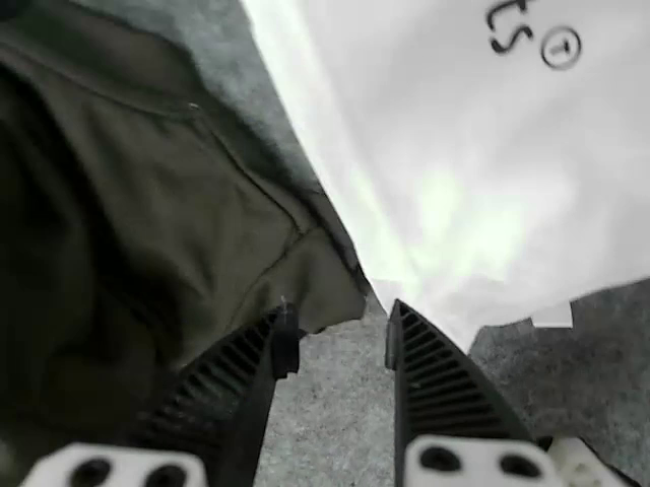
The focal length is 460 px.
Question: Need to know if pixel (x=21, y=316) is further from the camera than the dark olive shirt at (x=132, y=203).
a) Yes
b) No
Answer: b

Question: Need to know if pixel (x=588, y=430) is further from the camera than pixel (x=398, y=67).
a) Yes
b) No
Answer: a

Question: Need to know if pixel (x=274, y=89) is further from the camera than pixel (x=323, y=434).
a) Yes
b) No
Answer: b

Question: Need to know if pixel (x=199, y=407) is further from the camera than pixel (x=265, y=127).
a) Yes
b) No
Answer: b

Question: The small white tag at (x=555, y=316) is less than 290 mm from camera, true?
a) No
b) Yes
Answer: b

